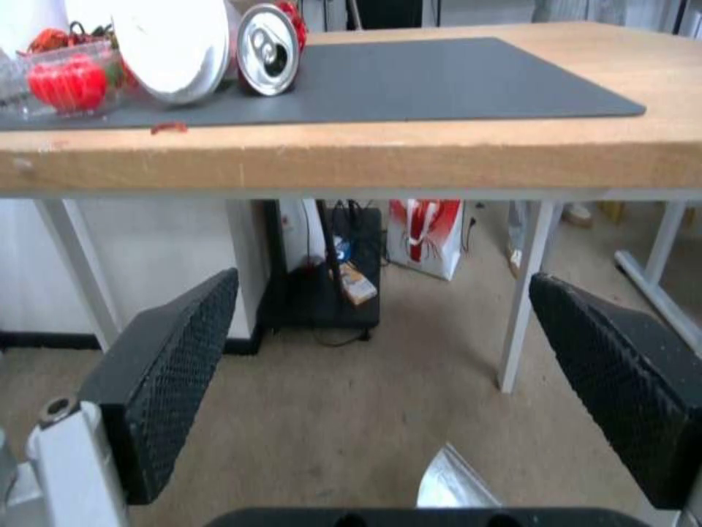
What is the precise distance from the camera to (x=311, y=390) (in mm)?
1098

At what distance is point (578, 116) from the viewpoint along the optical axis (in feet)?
0.770

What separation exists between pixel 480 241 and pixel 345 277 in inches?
29.29

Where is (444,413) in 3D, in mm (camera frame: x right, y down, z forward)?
(263, 320, 1023)

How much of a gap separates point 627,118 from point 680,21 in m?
3.106

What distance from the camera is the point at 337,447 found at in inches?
37.76

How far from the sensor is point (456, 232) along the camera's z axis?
1457 millimetres

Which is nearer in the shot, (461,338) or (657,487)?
(657,487)

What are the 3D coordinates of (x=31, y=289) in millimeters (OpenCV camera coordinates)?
(-1074, 59, 1163)

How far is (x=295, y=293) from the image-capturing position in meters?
1.309

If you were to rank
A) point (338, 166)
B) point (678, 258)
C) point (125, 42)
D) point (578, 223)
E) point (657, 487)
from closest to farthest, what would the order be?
point (657, 487), point (338, 166), point (125, 42), point (678, 258), point (578, 223)

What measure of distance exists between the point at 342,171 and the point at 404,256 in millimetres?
1327

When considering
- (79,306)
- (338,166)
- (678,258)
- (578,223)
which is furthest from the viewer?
(578,223)

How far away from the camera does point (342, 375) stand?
1138 millimetres

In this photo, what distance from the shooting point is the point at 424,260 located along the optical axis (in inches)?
58.58

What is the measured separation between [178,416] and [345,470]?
91.2 centimetres

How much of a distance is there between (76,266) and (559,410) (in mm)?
1417

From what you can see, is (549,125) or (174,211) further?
(174,211)

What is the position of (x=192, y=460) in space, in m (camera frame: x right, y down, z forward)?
(-0.431, 0.391, 0.945)

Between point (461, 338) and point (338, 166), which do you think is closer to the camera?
point (338, 166)

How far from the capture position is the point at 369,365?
45.65 inches

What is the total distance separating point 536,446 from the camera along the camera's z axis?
3.064 feet

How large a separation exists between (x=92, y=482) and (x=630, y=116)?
0.303 meters
